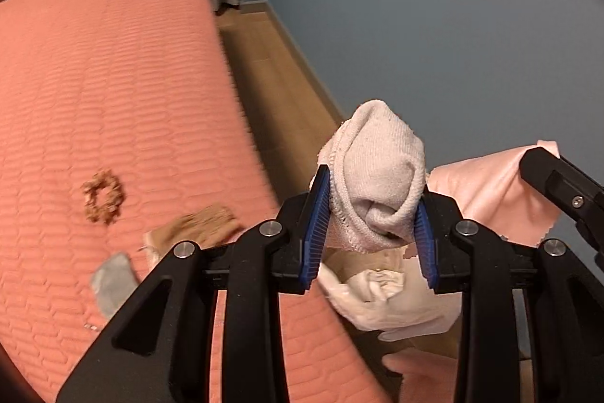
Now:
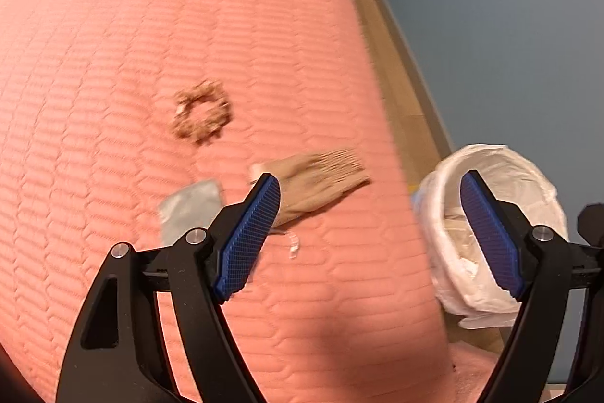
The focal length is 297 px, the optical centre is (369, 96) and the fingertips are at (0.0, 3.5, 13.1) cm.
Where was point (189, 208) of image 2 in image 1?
[110, 278]
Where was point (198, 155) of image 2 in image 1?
[109, 233]
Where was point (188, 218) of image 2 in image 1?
[112, 286]
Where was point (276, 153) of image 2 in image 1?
[161, 219]
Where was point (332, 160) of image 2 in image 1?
[203, 217]
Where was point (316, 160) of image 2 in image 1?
[188, 220]
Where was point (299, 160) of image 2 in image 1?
[173, 223]
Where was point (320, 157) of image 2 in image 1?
[191, 216]
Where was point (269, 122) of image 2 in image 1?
[154, 193]
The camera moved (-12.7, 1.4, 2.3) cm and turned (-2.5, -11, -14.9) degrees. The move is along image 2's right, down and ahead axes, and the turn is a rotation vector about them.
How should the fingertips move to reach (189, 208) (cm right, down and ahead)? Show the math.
Same point in image 1: (110, 278)
Lens distortion: too large to triangulate
Depth ≈ 22.7 cm
Right of the camera ≈ -17.0 cm
Down from the camera ≈ 10.5 cm
Offset = (right, down, depth) - fingertips = (-17.0, 10.5, 22.7) - (0.0, 3.5, 13.1) = (-17.0, 7.0, 9.6) cm
Between the fingers? no
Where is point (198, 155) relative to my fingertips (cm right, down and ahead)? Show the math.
Same point in image 1: (109, 233)
Lens distortion: too large to triangulate
Depth ≈ 27.5 cm
Right of the camera ≈ -18.4 cm
Down from the camera ≈ 6.3 cm
Offset = (right, down, depth) - fingertips = (-18.4, 6.3, 27.5) - (0.0, 3.5, 13.1) = (-18.4, 2.8, 14.4) cm
Between the fingers? no
